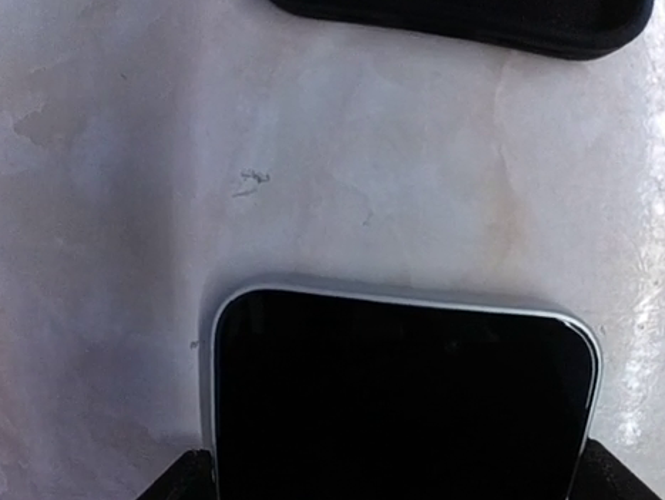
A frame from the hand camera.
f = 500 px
- Could you check if point (x=120, y=277) is closer to the camera than 0.08 m?
1. Yes
2. No
- 2. No
- Could you check if point (x=104, y=410) is closer to the camera than 0.2 m?
1. No
2. Yes
- 2. Yes
- Could you check if point (x=214, y=89) is closer to the camera than 0.2 m?
1. Yes
2. No
- 1. Yes
- Could you check if point (x=546, y=331) is closer to the camera than 0.04 m?
1. Yes
2. No
- 2. No
- Could you check if point (x=590, y=165) is closer to the camera than 0.2 m?
1. Yes
2. No
- 1. Yes
- Could you check if point (x=638, y=201) is closer to the camera than 0.2 m?
1. No
2. Yes
- 2. Yes
